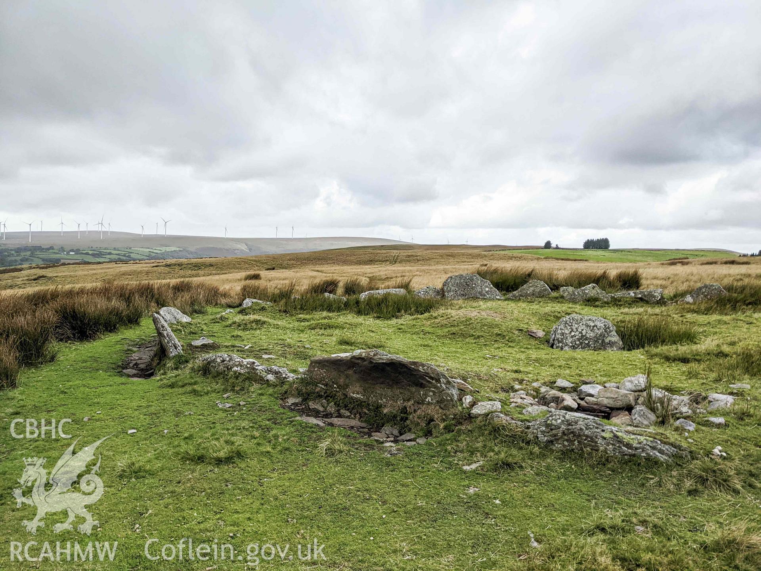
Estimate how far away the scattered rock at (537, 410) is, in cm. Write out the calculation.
Opposite edges: (522, 413), (549, 409)
Physical size ≈ 37.6 cm
Size in the image = √((549 - 522)² + (413 - 409)²) = 27 px
Focal length ≈ 400 px
Depth = focal length · physical size / size in the image = 400 · 37.6 / 27 = 557.0 cm
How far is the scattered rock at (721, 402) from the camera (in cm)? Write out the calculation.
Opposite edges: (708, 400), (734, 399)
Physical size ≈ 37.1 cm
Size in the image = √((734 - 708)² + (400 - 399)²) = 26 px
Depth = focal length · physical size / size in the image = 400 · 37.1 / 26 = 570.8 cm
